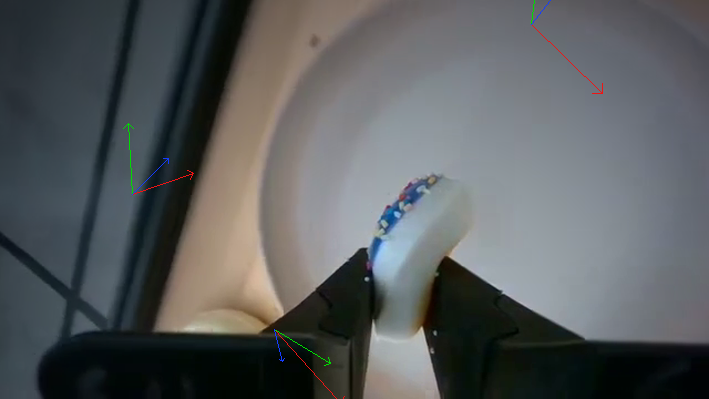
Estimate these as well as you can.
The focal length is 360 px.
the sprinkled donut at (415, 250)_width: 0.017 m.
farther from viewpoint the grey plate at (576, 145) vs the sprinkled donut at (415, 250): The grey plate.
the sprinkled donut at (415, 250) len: 0.042 m.
